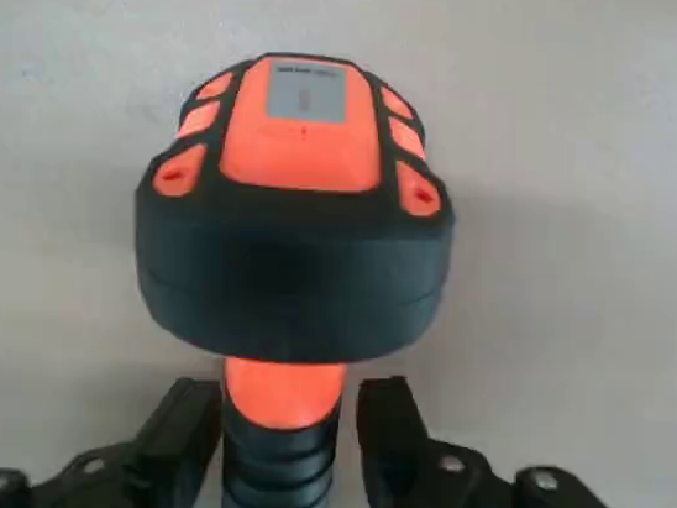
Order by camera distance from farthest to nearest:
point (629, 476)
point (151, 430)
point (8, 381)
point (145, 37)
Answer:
point (629, 476) > point (8, 381) > point (145, 37) > point (151, 430)

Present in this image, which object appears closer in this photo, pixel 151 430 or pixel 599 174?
pixel 151 430

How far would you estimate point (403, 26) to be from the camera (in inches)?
6.52

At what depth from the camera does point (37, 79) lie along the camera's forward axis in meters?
0.159

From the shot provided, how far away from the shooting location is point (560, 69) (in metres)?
0.174

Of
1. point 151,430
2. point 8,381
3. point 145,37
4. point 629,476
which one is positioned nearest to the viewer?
point 151,430

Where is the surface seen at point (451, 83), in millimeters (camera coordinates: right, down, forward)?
(41, -61, 172)

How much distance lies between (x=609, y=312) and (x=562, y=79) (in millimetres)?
96

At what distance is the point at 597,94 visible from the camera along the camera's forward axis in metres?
0.178

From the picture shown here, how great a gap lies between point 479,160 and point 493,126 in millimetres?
13

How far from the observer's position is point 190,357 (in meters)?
0.188

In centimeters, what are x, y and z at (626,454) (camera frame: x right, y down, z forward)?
(12.9, 8.9, 21.7)

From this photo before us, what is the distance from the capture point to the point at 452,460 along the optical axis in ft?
0.326

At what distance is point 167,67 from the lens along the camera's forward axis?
16.2 cm

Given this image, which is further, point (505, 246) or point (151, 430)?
point (505, 246)

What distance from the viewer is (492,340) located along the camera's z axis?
19.8 centimetres

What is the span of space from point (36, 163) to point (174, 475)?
0.127m

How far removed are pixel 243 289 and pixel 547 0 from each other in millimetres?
161

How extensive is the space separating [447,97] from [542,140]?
40mm

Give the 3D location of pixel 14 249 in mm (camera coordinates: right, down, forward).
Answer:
(-120, -2, 172)

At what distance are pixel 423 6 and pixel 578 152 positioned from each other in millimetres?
80

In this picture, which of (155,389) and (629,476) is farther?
(629,476)

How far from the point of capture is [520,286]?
193 mm
